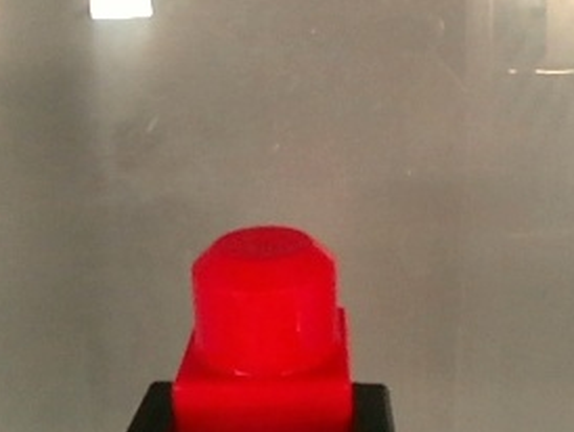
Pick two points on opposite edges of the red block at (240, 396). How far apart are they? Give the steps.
Actual size ≈ 3.1 cm
Opposite edges: (172, 398), (352, 395)
Size in the image = √((352 - 172)² + (398 - 395)²) = 180 px
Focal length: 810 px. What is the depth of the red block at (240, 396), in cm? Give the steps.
Depth = focal length × actual size / size in the image = 810 × 3.1 / 180 = 13.9 cm
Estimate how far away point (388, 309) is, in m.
0.225
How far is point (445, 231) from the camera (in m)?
0.221
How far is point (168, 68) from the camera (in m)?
0.219
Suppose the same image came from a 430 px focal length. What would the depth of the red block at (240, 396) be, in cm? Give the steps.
Depth = focal length × actual size / size in the image = 430 × 3.1 / 180 = 7.4 cm
